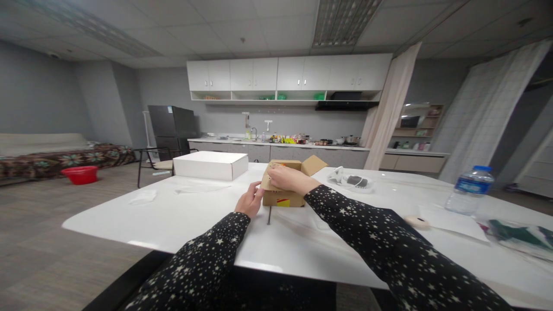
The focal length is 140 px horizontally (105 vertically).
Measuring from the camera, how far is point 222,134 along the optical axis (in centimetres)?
300.3

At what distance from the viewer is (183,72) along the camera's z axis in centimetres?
242.5

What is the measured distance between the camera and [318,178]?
0.775m

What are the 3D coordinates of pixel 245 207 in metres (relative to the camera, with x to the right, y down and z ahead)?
(-0.081, 0.179, 0.363)

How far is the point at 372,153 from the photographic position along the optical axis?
2.175 m

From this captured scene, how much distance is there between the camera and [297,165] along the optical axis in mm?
641

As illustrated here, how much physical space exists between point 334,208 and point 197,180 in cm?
69.5

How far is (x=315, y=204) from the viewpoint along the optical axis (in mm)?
270

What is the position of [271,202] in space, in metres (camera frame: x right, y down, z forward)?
(-0.016, 0.215, 0.486)

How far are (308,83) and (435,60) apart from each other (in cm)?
173.7

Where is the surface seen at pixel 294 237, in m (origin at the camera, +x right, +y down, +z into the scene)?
(0.048, 0.271, 0.347)

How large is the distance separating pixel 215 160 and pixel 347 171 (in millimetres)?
1161

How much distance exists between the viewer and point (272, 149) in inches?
94.47

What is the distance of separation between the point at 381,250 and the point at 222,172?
2.223 feet

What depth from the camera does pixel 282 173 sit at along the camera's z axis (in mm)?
333

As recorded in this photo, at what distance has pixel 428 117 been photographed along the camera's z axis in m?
2.496

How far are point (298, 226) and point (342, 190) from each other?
38.3cm
